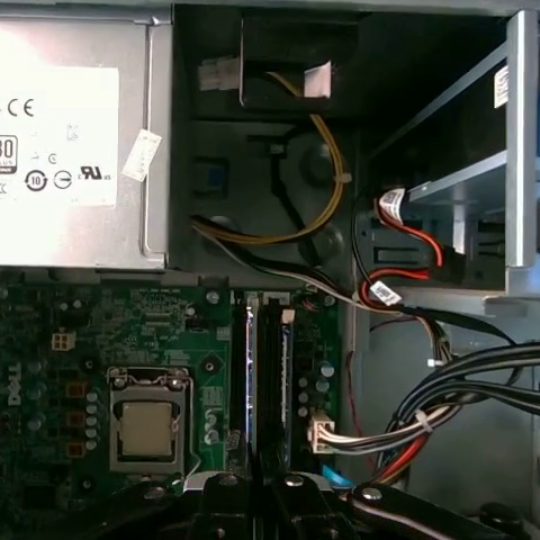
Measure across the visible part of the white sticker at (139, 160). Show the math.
True span ≈ 1.5 cm
Edge pixels: (132, 178), (152, 133)
Span in pixels = √((152 − 132)² + (178 − 133)²) = 49 px
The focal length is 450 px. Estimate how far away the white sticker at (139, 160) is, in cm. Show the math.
Distance from the camera = focal length × true span ÷ span in pixels = 450 × 1.5 ÷ 49 = 13.8 cm
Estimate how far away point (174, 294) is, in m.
0.28
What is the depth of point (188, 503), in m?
0.10
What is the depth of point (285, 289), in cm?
28.2
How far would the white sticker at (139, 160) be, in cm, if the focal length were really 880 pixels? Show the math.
Distance from the camera = focal length × true span ÷ span in pixels = 880 × 1.5 ÷ 49 = 26.9 cm
